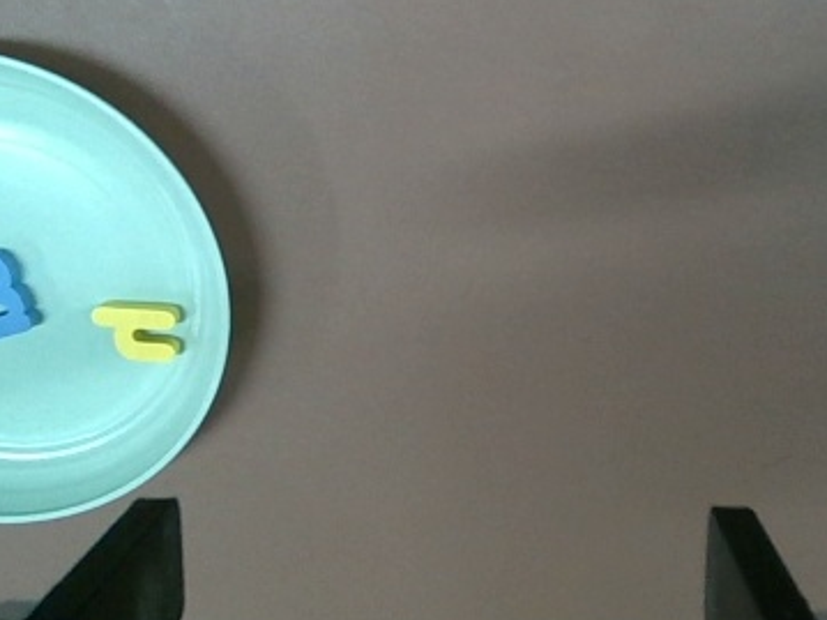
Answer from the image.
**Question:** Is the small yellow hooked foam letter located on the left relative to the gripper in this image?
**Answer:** Yes

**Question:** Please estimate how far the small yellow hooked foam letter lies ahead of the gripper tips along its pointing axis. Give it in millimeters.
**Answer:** 203 mm

